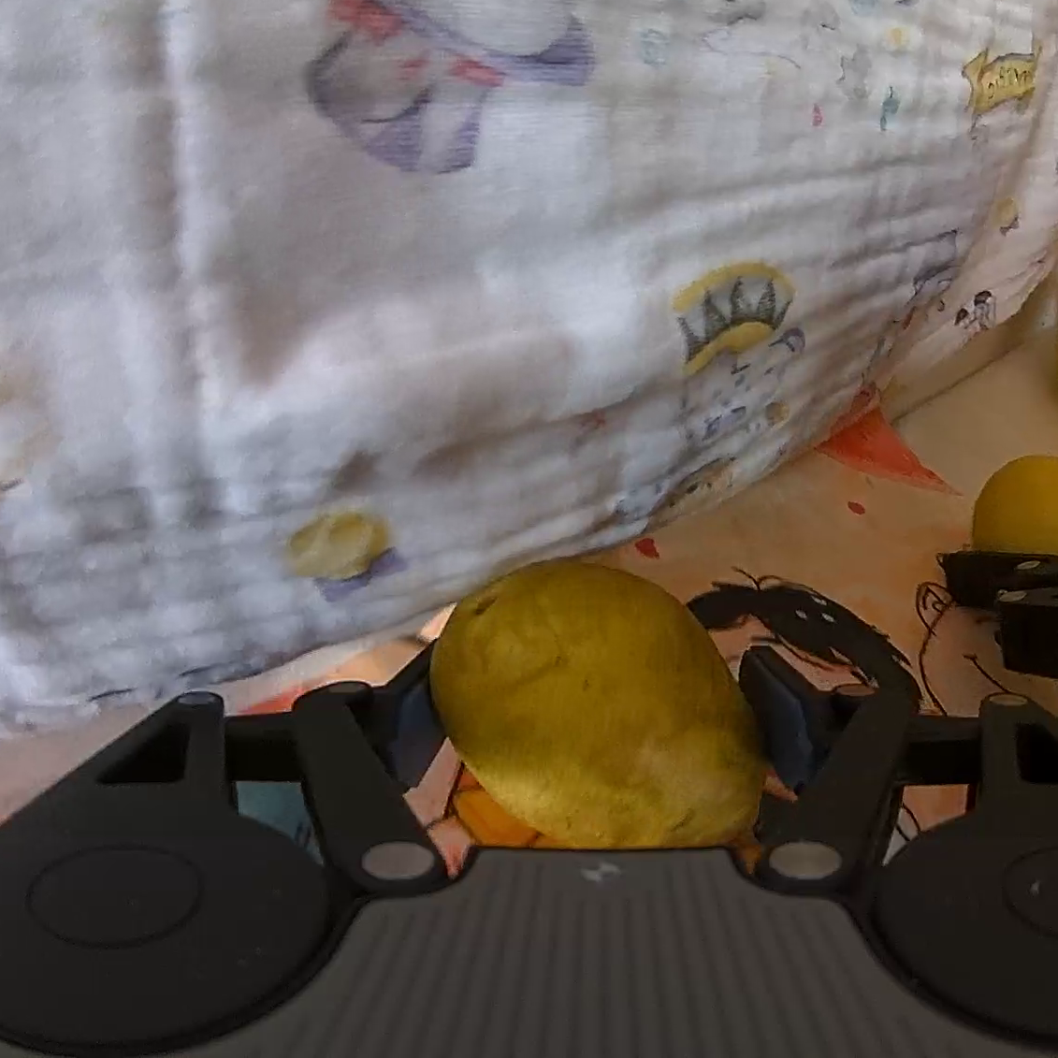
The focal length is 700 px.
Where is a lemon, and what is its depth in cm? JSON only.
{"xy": [598, 714], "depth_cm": 10.5}
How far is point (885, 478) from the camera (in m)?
0.266
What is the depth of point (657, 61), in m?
0.084
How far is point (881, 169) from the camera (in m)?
0.135
